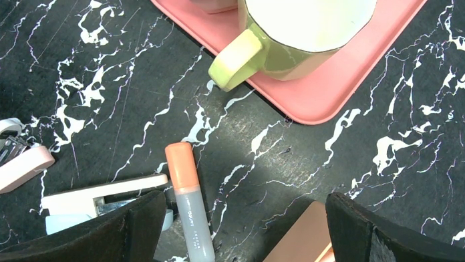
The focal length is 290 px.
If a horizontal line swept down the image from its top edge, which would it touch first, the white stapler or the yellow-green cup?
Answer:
The yellow-green cup.
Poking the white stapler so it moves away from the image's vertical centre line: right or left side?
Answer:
Right.
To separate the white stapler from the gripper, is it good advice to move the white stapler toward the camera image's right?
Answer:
No.
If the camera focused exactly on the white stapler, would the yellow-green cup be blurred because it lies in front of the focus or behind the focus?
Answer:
In front of the focus.
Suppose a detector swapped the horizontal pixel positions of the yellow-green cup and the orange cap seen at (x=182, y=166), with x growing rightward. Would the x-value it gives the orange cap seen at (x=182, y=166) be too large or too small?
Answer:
Too large.
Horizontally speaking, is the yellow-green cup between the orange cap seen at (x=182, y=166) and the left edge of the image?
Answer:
No.
